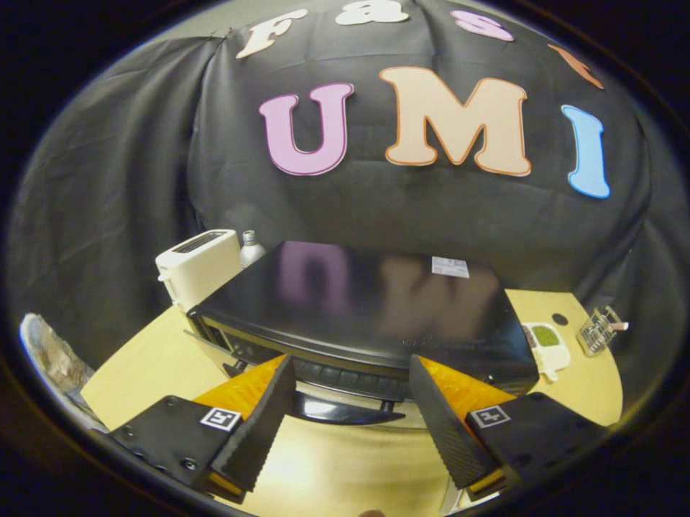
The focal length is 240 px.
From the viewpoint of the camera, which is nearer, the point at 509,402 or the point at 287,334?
the point at 509,402

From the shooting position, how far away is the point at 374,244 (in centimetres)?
63.5

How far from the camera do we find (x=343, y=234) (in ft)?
2.138

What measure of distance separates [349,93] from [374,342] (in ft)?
2.015

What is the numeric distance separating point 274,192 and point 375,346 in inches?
24.34

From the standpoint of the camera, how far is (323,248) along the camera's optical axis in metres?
0.330

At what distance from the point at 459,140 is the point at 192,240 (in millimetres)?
705

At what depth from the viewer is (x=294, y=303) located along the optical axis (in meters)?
0.217

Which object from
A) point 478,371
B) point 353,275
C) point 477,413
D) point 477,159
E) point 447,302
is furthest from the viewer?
point 477,159

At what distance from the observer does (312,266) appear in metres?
0.284

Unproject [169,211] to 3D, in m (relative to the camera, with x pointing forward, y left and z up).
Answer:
(0.638, 0.614, 0.195)

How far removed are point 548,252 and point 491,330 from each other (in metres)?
0.531

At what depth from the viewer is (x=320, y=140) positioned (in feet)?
1.776

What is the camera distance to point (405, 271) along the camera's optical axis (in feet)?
0.864

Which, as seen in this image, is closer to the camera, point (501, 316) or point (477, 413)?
point (477, 413)

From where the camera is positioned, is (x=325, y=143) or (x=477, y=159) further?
(x=325, y=143)

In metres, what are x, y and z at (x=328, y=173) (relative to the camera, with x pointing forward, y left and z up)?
(0.581, 0.046, 0.256)

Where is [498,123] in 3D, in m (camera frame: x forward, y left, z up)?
(0.368, -0.346, 0.366)

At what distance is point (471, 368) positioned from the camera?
0.133 m

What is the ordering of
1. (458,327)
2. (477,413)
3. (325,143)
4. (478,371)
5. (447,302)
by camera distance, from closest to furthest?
(477,413) → (478,371) → (458,327) → (447,302) → (325,143)

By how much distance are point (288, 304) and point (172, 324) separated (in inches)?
17.01

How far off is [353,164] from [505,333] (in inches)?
21.02

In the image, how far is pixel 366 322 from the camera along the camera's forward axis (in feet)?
0.622
